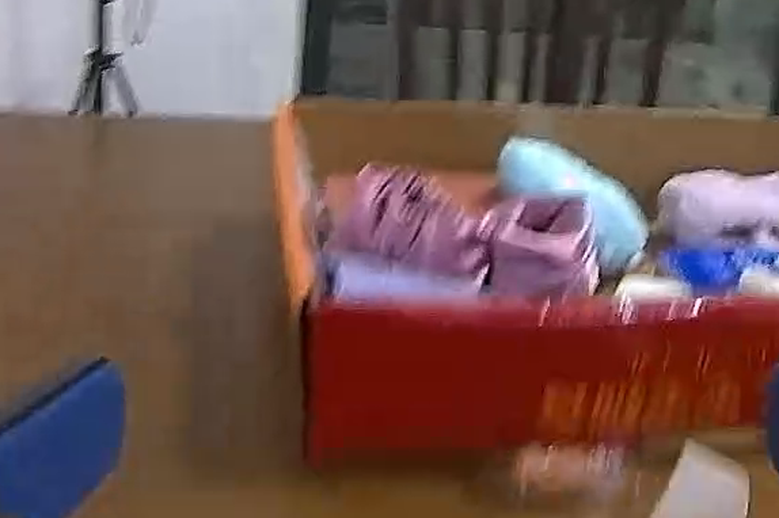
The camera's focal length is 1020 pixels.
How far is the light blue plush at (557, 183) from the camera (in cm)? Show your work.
Actual size ≈ 9.1 cm
Opposite edges: (507, 140), (643, 255)
Size in pixels = √((643 - 507)² + (255 - 140)²) = 178 px
Distance = focal length × actual size / size in pixels = 1020 × 9.1 / 178 = 52.1 cm
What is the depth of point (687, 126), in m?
0.590
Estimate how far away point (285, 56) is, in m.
2.029
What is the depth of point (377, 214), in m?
0.427
